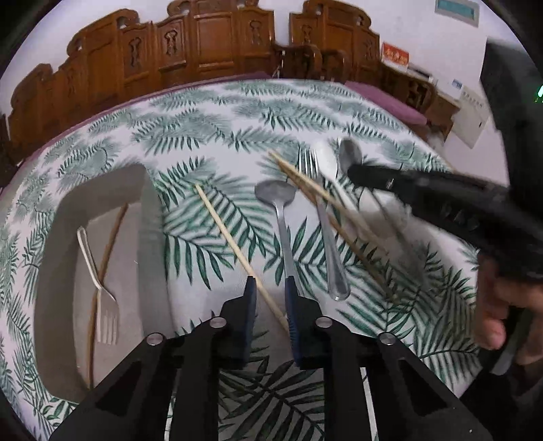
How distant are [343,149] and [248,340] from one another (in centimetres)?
15.9

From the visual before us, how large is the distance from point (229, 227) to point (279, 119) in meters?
0.255

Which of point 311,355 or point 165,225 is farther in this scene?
point 165,225

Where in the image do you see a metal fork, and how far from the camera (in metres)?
[307,163], 0.263 metres

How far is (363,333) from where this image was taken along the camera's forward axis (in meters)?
0.142

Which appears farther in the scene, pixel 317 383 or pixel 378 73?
pixel 378 73

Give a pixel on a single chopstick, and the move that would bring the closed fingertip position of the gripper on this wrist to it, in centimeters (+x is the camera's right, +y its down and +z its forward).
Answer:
(227,233), offset (-4.1, -3.2, 6.1)

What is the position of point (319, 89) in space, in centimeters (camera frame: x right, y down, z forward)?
(14.4, -42.6, 51.0)

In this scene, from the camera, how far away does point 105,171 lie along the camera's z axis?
0.820ft

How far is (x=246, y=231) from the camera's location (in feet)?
0.637

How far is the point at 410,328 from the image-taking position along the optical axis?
14.1 cm

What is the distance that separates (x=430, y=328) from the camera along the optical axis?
0.455 feet

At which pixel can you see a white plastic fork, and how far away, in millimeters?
(102, 292), 140 millimeters

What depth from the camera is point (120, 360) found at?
111mm

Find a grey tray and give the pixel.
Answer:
[54,244]

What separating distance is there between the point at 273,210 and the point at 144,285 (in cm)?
14.1

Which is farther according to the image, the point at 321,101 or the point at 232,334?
the point at 321,101

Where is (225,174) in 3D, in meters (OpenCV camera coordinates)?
(-0.056, -0.068, 0.242)

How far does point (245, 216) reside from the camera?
0.205m

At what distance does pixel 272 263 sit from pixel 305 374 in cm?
9.6

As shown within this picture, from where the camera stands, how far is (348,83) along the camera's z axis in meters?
0.973
